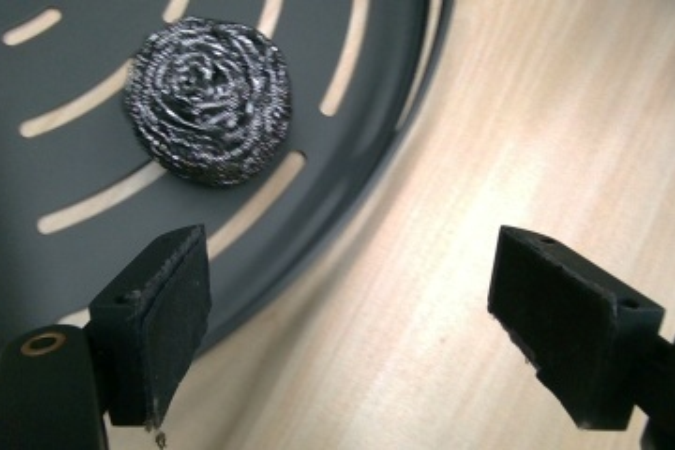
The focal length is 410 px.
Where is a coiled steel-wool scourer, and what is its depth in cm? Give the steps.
Location: (207, 102)
Endpoints: (130, 77), (288, 123)
Span in the image = sqrt((288 - 130)^2 + (123 - 77)^2) = 165 px
Real span ≈ 5.6 cm
Distance = focal length * real span / span in the image = 410 * 5.6 / 165 = 13.9 cm
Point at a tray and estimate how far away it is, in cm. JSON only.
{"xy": [30, 85], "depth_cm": 16.8}
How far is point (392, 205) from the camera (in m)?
0.180
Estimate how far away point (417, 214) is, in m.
0.180
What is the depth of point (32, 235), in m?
0.158
